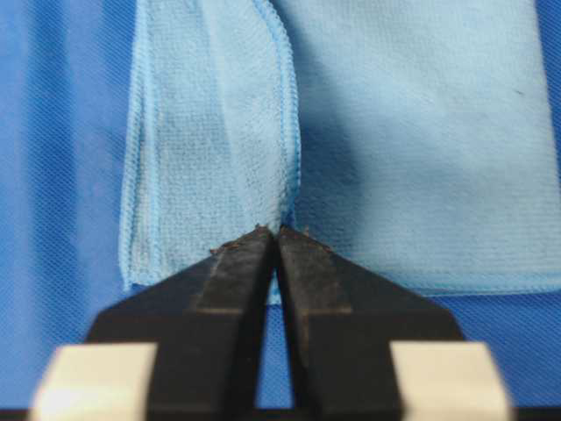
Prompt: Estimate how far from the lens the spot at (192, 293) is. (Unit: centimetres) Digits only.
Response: 9.8

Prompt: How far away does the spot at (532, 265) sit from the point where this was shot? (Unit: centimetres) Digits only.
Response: 19.5

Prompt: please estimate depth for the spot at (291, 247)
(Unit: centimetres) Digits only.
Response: 12.9

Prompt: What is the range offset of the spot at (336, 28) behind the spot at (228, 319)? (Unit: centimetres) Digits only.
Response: 12.3

